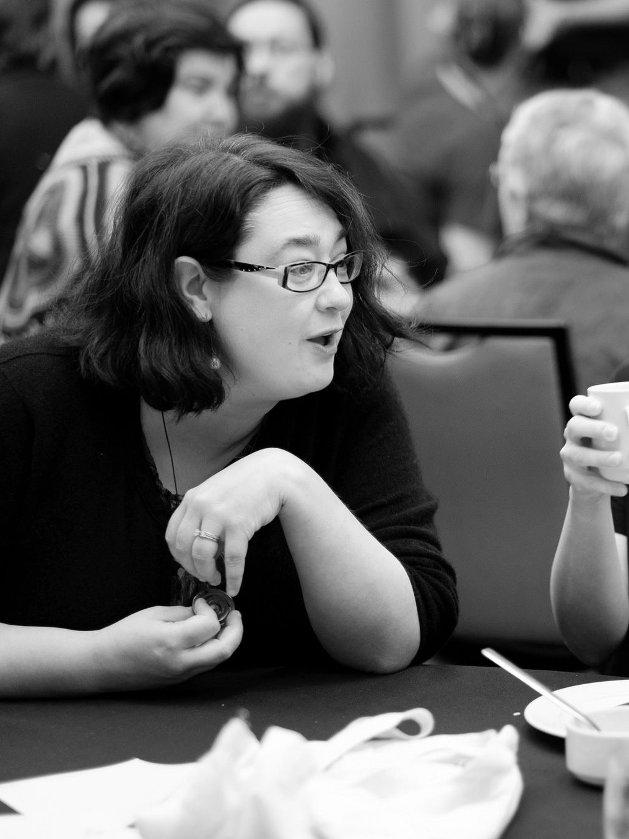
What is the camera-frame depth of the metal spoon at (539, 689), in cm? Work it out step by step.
Opposite edges: (483, 648), (601, 729)
Actual span across the view ~ 12.1 cm
Span in pixels = sqrt((601 - 483)**2 + (729 - 648)**2) = 143 px
Focal length ~ 5110 px
Depth = focal length * actual span / span in pixels = 5110 * 12.1 / 143 = 432.4 cm
